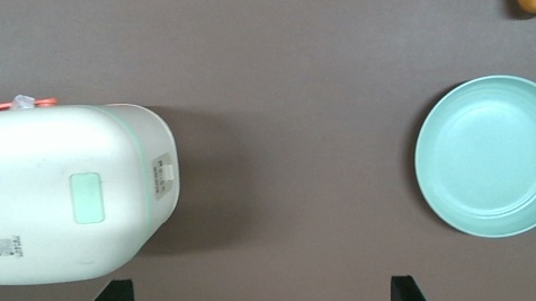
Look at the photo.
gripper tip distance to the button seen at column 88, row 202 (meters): 0.28
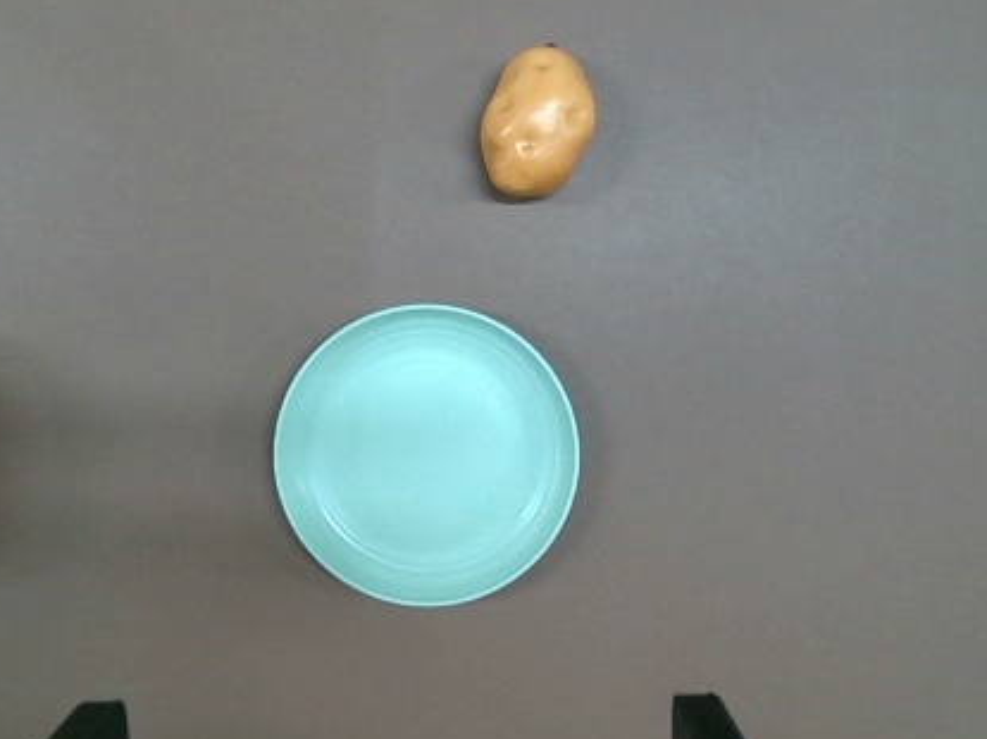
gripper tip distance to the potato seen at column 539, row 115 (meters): 0.45
